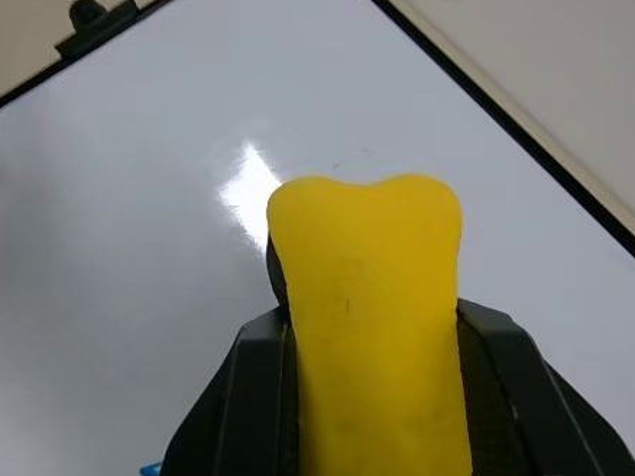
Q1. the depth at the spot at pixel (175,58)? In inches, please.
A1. 8.0 in

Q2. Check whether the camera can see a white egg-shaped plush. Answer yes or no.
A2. no

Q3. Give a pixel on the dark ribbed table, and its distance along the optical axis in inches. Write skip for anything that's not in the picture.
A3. skip

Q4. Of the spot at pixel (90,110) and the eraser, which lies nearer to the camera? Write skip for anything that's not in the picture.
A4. the eraser

